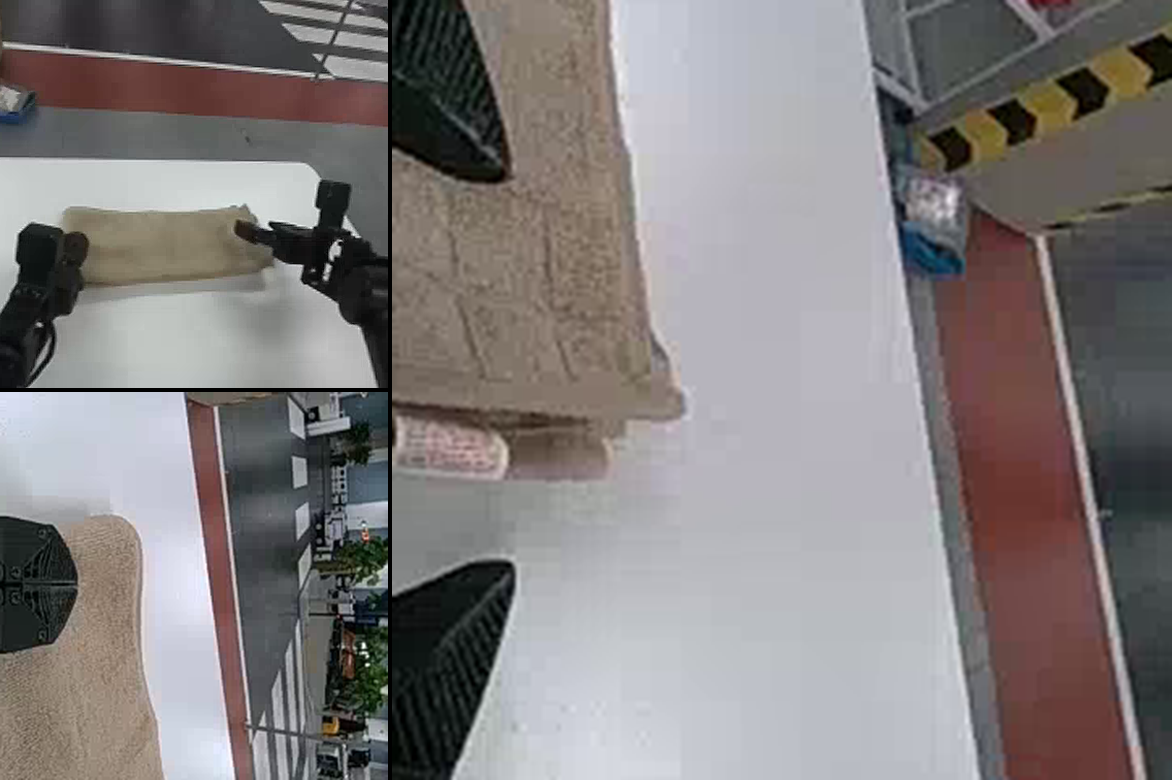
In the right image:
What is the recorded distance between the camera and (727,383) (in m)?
0.31

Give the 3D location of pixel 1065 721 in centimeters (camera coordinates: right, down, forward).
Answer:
(84.0, 98.3, 238.3)

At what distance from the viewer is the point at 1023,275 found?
2.82 meters

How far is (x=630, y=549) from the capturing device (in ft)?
0.86

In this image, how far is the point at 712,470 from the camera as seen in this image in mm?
294

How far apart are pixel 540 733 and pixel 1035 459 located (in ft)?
8.25

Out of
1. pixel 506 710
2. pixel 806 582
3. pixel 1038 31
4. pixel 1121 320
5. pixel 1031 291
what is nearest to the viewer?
pixel 506 710

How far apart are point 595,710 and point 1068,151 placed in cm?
227.3

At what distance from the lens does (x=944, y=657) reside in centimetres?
37.2

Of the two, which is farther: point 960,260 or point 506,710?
point 960,260

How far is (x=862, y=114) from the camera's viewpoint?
41.7cm

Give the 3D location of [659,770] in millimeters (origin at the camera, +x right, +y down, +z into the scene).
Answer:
(-37, 116, 253)

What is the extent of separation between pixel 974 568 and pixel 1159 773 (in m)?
1.43

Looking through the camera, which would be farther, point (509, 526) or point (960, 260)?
point (960, 260)

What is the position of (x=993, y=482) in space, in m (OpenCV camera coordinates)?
(0.615, 0.265, 2.332)

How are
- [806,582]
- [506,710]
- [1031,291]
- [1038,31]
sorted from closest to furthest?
[506,710] → [806,582] → [1038,31] → [1031,291]

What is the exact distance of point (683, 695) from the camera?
26.5 cm

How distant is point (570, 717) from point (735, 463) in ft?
0.34

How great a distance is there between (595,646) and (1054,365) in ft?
9.30

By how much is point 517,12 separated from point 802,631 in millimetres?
233

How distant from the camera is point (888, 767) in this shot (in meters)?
0.33

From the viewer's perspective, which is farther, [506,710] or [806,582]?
[806,582]

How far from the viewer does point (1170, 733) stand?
3.02 metres
